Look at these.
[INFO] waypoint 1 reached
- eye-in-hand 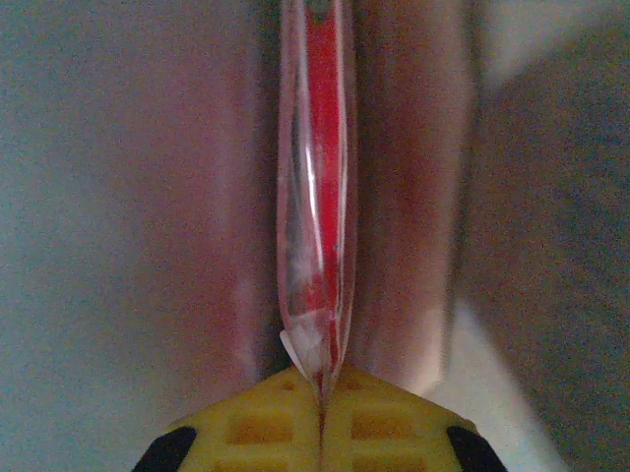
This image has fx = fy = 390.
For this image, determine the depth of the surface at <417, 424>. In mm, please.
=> 65
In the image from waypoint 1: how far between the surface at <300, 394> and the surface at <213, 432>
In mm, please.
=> 19
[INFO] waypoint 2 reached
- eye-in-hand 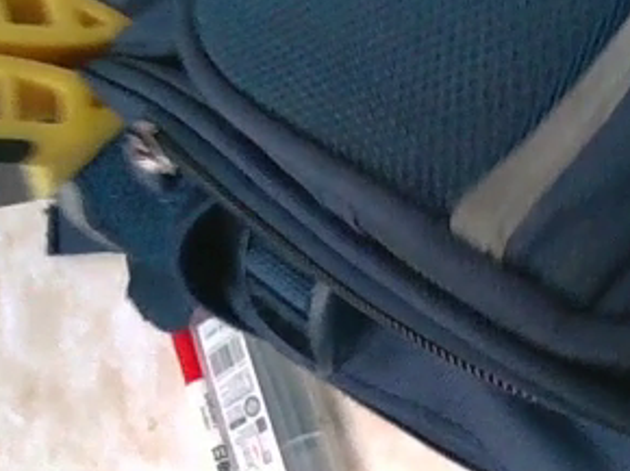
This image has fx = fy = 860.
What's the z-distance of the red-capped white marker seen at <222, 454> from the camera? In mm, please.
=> 323
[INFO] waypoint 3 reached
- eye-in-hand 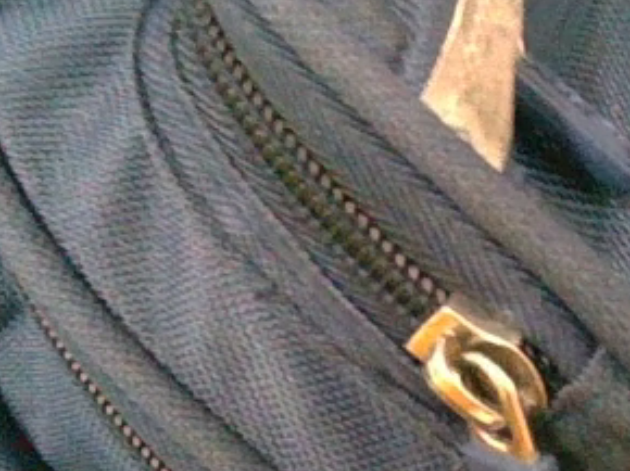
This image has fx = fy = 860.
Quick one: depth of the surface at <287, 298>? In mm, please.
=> 92
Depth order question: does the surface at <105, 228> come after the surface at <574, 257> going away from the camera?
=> Yes
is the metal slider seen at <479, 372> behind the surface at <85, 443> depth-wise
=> No
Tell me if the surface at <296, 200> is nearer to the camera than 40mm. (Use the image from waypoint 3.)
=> No
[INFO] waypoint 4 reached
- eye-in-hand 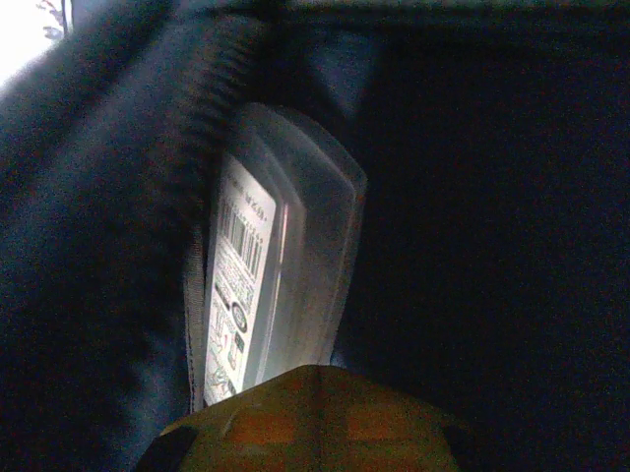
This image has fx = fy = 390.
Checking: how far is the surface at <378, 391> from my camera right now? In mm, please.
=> 76
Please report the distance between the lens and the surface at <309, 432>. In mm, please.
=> 62
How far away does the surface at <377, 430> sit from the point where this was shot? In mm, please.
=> 68
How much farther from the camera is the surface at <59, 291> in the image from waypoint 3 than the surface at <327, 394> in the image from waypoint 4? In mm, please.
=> 28
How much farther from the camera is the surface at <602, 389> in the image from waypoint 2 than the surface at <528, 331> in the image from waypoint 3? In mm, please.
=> 44
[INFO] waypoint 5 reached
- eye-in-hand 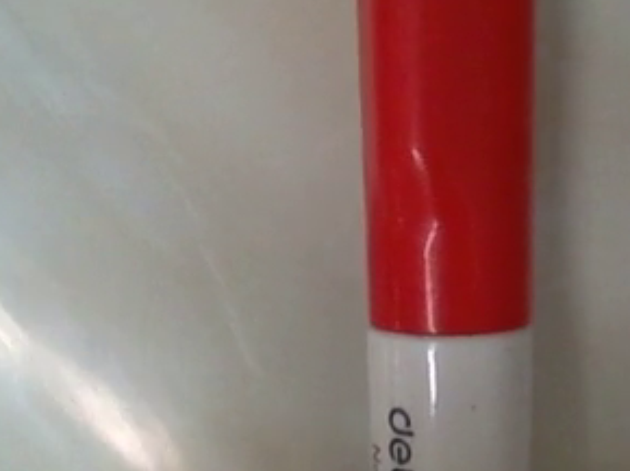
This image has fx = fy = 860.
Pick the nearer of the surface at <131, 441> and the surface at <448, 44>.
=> surface at <448, 44>
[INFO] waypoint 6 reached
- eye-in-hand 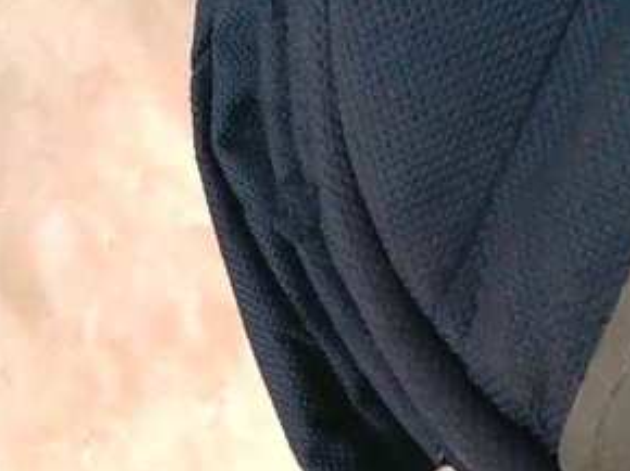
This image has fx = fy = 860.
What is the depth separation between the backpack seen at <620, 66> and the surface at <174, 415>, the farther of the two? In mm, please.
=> 119
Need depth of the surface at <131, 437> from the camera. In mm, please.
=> 199
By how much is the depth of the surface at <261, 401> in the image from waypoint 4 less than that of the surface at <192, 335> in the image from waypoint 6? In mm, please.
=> 119
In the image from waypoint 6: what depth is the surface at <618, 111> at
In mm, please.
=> 73
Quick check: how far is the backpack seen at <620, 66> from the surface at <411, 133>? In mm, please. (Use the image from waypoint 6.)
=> 23
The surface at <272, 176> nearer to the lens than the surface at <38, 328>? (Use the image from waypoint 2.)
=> Yes
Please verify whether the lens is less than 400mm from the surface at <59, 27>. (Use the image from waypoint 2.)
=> Yes
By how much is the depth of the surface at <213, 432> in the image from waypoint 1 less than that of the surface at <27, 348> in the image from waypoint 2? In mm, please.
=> 406
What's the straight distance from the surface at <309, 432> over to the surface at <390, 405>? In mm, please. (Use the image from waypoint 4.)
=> 17
